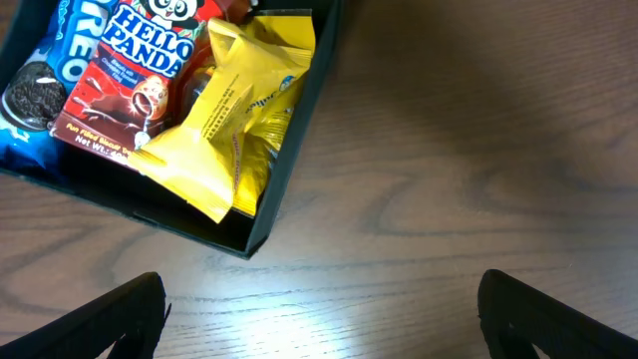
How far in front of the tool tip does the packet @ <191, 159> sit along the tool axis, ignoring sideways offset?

approximately 11.3 cm

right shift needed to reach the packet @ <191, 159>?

no

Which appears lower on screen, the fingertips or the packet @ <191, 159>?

the fingertips

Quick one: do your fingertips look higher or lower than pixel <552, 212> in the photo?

lower

